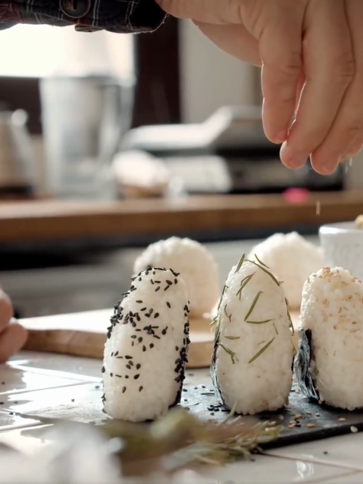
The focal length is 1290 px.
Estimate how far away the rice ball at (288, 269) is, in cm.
95.0
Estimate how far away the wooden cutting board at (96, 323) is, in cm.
89.4
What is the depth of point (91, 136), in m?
2.971
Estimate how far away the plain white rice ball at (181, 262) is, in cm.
94.3
